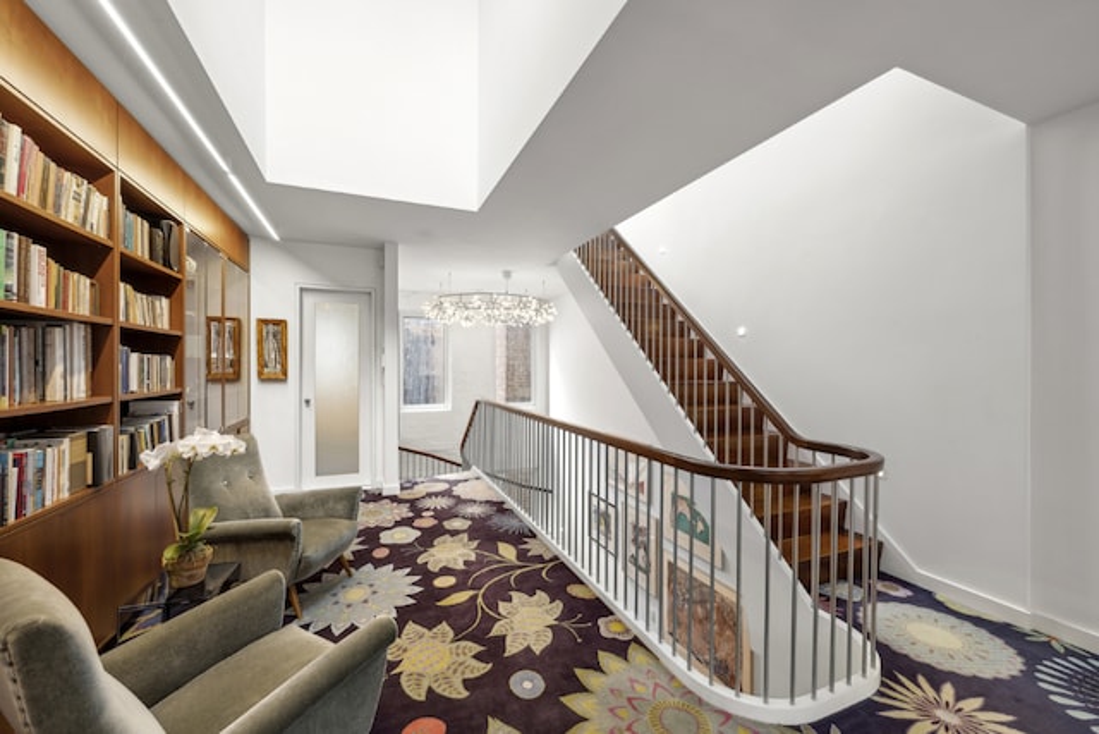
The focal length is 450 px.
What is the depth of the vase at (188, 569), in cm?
172.4
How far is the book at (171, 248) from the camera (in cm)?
277.5
